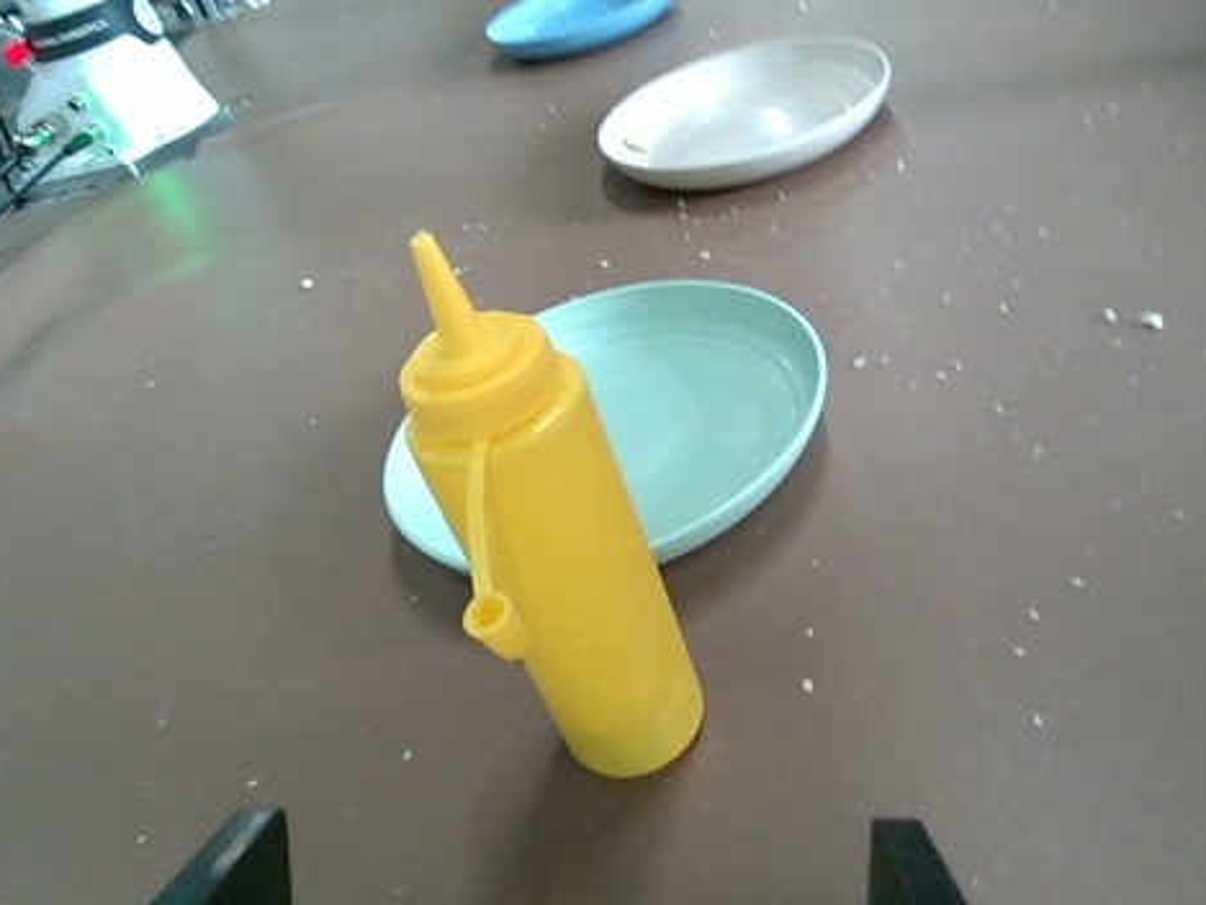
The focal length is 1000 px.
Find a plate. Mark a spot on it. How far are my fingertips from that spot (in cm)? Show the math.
Where the fingertips would meet: at (589, 840), depth ~ 16.4 cm
Plate: at (741, 114), depth ~ 67.1 cm
Ahead = object depth - fingertip depth = 67.1 - 16.4 = 50.7 cm
Right of the fingertips ~ 7.0 cm
Down from the fingertips ~ -30.5 cm
Total distance = sqrt(ahead**2 + right**2 + down**2) = sqrt(50.7**2 + 7.0**2 + (-30.5)**2) = 59.6 cm
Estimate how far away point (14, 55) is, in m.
1.015
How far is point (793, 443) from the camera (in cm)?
37.8
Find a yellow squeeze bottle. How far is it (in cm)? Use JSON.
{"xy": [507, 440], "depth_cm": 23.4}
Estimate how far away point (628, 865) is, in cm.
29.4
